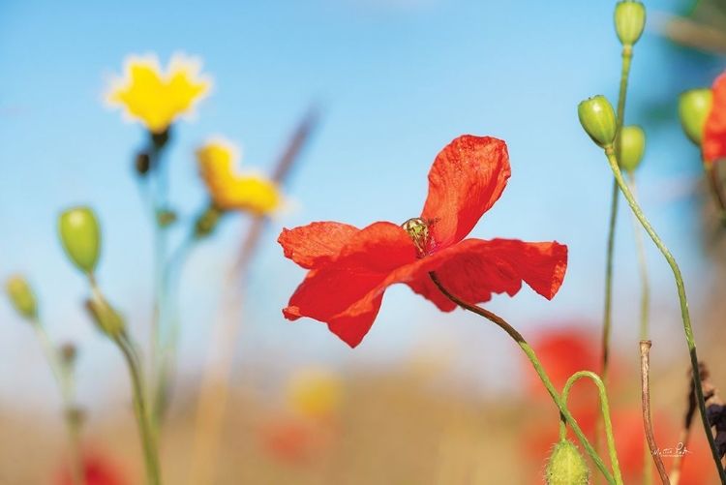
does the green seed pod at (80, 237) exceed 77 cm in distance from the camera
Answer yes or no.

No

camera to the red petal at (501, 268) distance pls

~30.0 cm

From where this photo was taken, how far away is the green stem at (609, 288)?

~30.7 cm

Let me check the distance from the green stem at (609, 288) to the red poppy flower at (421, 248).

~4.8 cm

What distance separates the point at (688, 100) from the camera?

~33.4 cm

